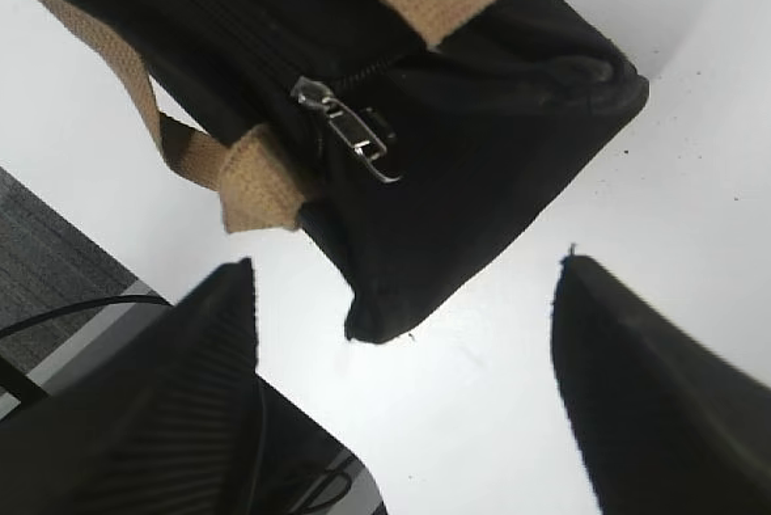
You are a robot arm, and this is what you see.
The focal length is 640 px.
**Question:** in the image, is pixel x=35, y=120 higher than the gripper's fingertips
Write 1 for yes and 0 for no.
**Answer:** 1.

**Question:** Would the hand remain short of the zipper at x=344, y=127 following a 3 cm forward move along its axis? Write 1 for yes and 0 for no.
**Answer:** 1

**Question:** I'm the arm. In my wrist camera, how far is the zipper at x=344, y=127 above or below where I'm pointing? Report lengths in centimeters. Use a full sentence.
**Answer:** On the wrist cam picture, the zipper at x=344, y=127 is away from where the fingers aim, vertically, by 1.3 cm up.

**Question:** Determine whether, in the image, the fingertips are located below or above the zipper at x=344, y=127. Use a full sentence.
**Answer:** The fingertips appear below the zipper at x=344, y=127 in the image.

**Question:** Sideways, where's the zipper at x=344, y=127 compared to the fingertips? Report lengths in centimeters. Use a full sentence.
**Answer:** The arm's lateral step to align the jaws with the zipper at x=344, y=127 is 1.5 cm to the left.

